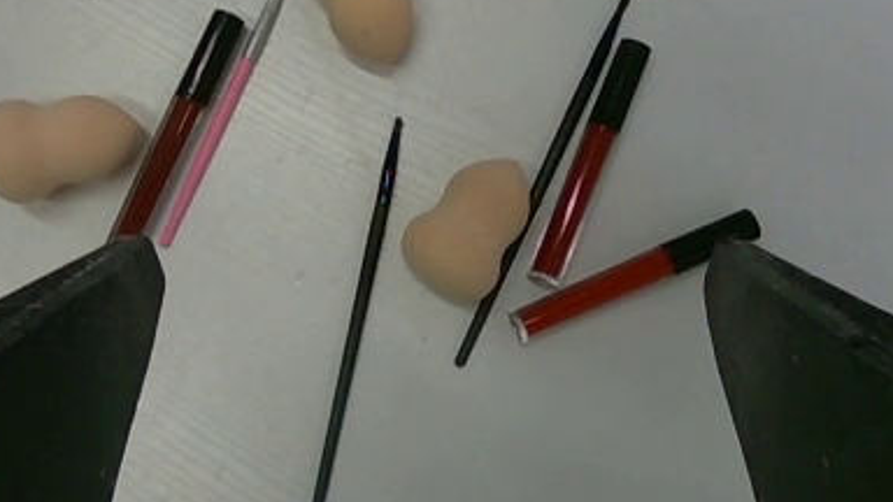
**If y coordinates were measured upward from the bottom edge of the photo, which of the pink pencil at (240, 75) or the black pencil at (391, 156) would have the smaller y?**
The black pencil

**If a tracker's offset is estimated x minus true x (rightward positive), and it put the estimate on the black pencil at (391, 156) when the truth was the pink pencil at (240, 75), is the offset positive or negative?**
Positive

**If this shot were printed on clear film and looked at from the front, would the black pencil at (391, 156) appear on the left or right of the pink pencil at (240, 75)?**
Right

